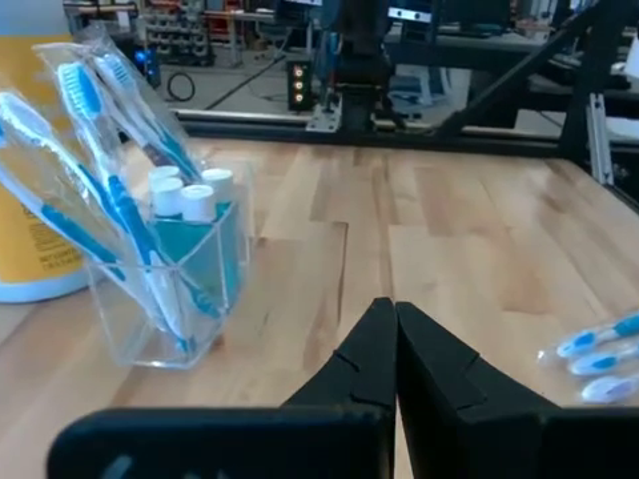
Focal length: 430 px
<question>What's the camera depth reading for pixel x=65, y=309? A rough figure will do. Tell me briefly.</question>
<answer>Estimated at 313 mm.</answer>
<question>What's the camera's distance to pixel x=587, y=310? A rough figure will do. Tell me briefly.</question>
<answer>Around 310 mm.</answer>
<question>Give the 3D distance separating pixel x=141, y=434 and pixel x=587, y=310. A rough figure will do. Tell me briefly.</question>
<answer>About 353 mm apart.</answer>
